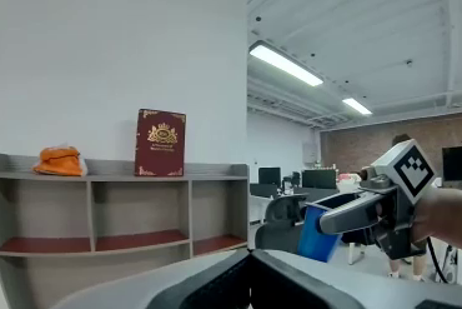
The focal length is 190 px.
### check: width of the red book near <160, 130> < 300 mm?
yes

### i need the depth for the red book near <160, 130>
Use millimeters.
600 mm

